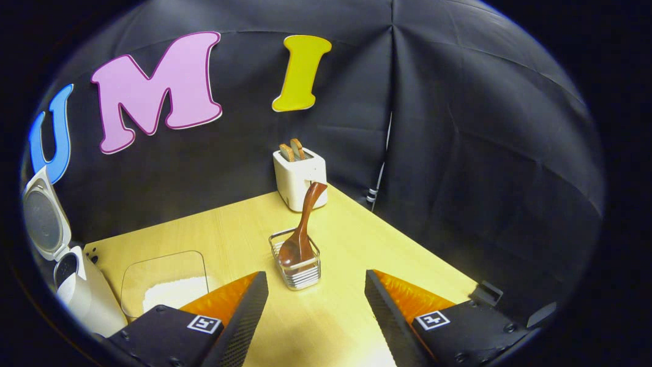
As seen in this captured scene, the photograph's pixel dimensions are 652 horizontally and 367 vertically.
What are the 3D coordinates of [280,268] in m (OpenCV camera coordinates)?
(-0.081, 0.178, 0.325)

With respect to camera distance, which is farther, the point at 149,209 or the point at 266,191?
the point at 266,191

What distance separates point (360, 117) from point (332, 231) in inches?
18.85

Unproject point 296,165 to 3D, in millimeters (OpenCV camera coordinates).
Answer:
(-81, -57, 542)

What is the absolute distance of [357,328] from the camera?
0.251 meters

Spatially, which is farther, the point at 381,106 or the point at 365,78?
the point at 381,106

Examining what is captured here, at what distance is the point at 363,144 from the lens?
75.7cm

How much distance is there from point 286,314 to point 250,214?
0.388 meters

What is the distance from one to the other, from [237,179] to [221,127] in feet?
0.702

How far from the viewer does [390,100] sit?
671 millimetres

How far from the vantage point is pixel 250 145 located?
57.6 centimetres

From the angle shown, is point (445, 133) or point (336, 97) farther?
point (336, 97)

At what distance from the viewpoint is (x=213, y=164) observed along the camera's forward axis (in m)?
0.527

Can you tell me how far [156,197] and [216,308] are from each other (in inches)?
23.59

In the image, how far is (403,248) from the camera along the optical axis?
444 millimetres

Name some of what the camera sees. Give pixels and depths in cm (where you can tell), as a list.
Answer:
- wooden spoon [302,233]: 34.7 cm
- rice cooker [77,288]
- chopstick holder [297,269]: 31.4 cm
- clear rice container [163,276]
- pale wooden counter [234,236]: 48.8 cm
- white toaster [298,181]: 54.4 cm

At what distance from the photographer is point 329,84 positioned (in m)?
0.588

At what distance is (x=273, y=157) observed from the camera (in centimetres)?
64.6
